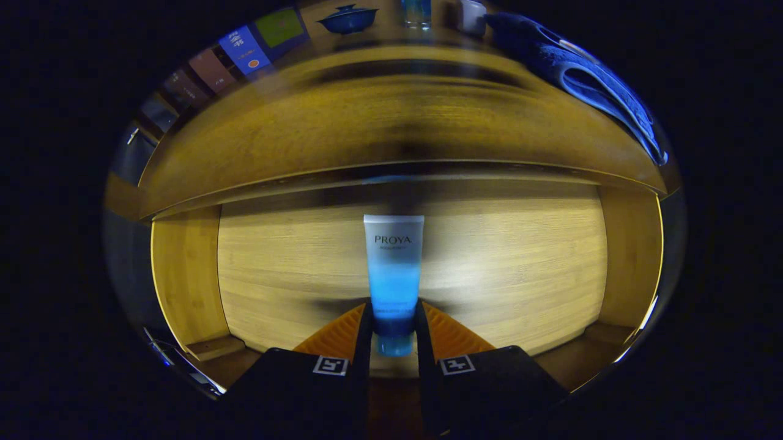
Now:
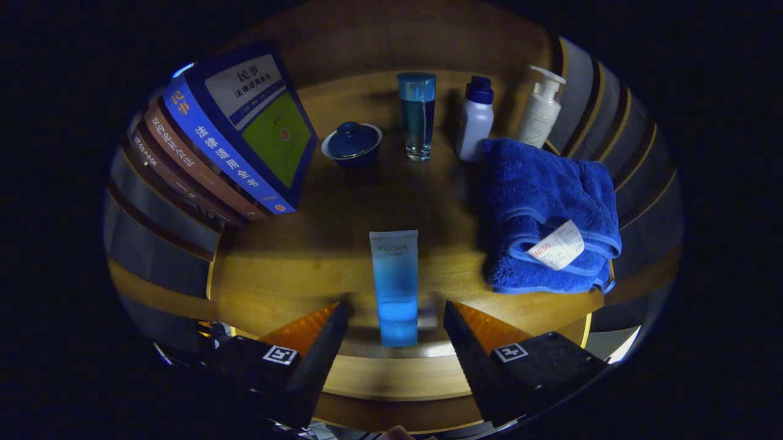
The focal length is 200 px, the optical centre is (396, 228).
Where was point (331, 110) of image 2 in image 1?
out of view
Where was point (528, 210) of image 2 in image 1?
moved
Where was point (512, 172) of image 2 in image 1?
moved
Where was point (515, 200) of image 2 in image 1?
moved
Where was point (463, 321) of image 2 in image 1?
on the gripper
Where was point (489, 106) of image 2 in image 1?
out of view
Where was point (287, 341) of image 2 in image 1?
on the gripper
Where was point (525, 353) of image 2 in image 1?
on the gripper
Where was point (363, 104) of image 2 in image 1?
out of view
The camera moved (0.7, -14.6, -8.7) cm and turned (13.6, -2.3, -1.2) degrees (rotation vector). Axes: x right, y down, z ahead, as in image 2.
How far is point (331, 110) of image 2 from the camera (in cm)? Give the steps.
Match in image 1: out of view, so can't triangulate
Depth ≈ 23.7 cm
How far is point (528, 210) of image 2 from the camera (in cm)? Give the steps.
Match in image 1: it moved, so can't triangulate
Depth ≈ 12.2 cm
